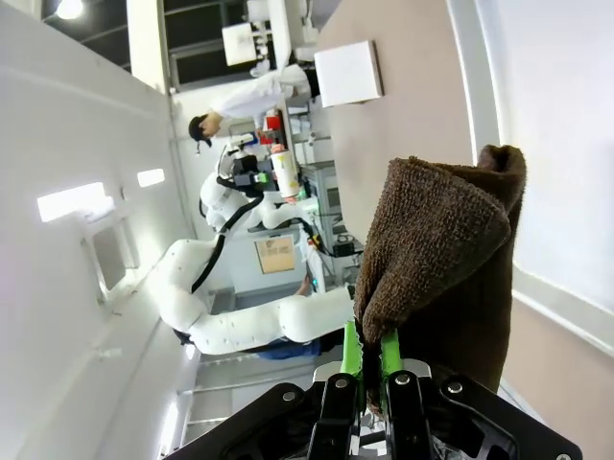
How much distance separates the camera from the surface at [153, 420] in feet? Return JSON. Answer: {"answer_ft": 9.5}
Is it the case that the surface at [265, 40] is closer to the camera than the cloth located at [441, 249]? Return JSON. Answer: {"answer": false}
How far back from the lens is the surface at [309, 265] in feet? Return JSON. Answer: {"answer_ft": 9.5}
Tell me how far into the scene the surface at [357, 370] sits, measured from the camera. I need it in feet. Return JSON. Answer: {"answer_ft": 0.3}
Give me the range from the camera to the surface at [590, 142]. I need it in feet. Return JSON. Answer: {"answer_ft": 0.6}
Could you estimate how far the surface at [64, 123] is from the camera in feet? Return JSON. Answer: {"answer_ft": 7.5}
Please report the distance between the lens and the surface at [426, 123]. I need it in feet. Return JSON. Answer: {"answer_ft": 1.4}
